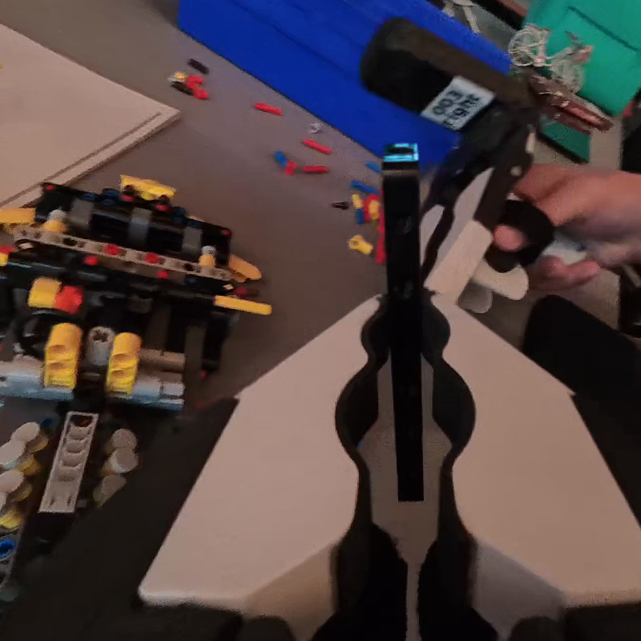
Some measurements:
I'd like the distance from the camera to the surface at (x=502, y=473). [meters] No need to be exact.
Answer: ~0.07 meters
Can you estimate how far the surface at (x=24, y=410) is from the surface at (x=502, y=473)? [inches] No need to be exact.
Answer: ~7 inches
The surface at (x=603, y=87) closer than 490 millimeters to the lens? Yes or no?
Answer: no
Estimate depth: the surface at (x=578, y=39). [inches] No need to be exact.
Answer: ~44 inches
